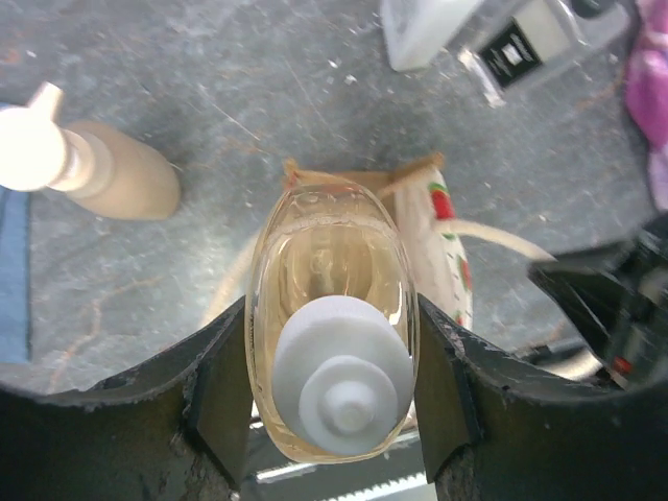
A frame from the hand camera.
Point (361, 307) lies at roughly 4 inches from the camera.
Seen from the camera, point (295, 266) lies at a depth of 5 inches.
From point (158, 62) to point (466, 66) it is 13 inches.
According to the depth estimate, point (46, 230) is 17 inches from the camera.
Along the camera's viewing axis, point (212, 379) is 3 inches out.
